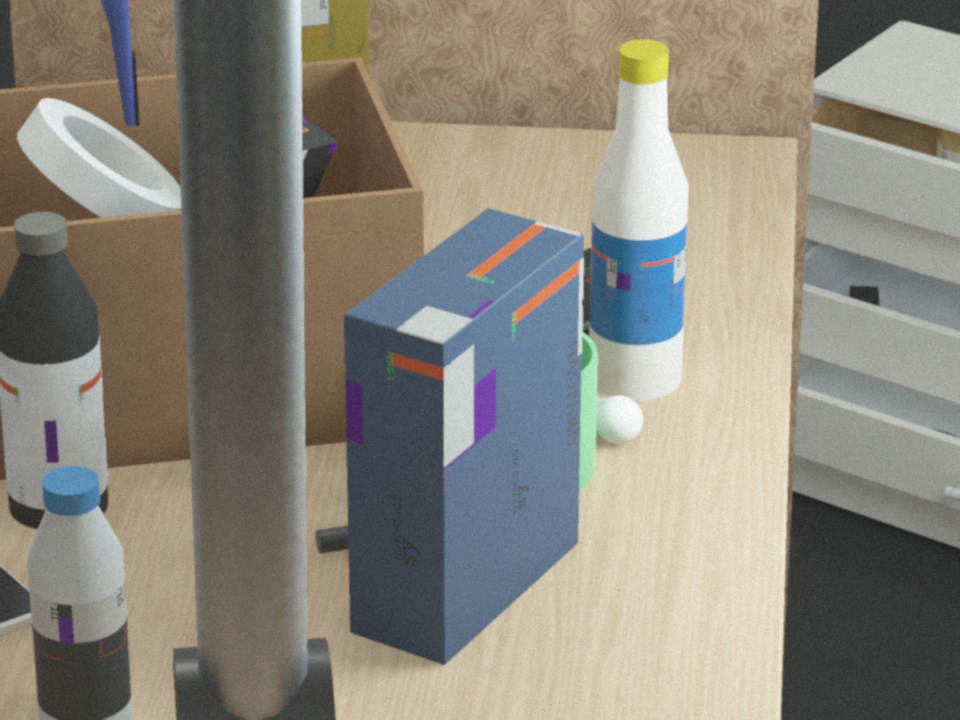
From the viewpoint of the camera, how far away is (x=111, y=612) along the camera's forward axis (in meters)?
1.880

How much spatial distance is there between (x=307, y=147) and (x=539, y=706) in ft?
1.332

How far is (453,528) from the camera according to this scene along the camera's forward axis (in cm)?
194.4

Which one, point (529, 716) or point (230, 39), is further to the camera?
point (529, 716)

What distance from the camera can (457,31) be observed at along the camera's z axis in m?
2.598

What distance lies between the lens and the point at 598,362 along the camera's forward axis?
7.363ft

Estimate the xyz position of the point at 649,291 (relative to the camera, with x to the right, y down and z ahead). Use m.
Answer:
(0.106, -0.043, 2.205)

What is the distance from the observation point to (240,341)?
1.481 metres

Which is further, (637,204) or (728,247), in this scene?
(728,247)

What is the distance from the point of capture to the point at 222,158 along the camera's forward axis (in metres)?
1.423

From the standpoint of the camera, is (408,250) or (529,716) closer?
(529,716)

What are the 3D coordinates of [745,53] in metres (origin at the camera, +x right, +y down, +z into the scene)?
(0.196, -0.226, 2.586)

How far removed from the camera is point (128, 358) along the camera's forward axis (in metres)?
2.134

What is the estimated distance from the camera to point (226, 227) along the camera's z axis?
1.444 meters

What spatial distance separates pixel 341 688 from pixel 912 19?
2989 millimetres

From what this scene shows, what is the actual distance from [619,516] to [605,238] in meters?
0.187

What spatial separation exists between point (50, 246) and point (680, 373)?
44.7 centimetres

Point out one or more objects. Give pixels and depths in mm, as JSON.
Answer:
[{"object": "bottle", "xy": [48, 369], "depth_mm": 2050}]
